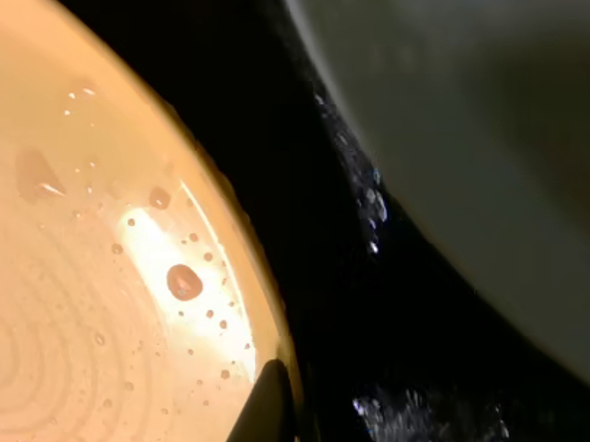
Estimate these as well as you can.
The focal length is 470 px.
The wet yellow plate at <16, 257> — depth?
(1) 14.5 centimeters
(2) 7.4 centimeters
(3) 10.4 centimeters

(3)

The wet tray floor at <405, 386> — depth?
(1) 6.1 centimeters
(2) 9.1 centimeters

(2)

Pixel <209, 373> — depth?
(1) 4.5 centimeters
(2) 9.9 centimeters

(2)

